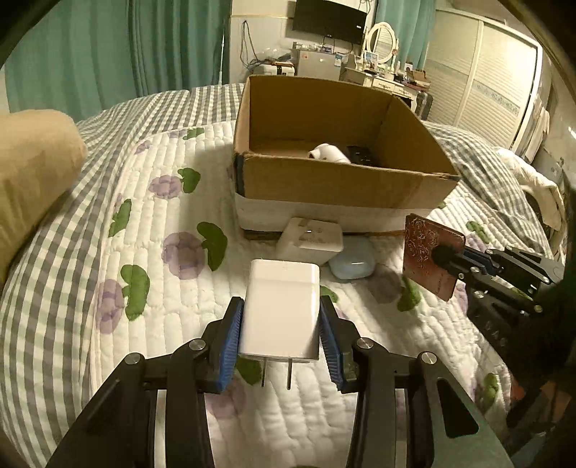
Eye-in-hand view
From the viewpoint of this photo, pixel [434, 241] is 16 centimetres away.
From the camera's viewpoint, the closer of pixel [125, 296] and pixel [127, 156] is pixel [125, 296].
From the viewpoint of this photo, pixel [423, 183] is 16 centimetres away.
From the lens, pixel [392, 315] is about 19 centimetres away.
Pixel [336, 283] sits 21 centimetres from the camera.
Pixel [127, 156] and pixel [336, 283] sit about 33 centimetres from each other.
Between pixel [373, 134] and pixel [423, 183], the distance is 20 centimetres.
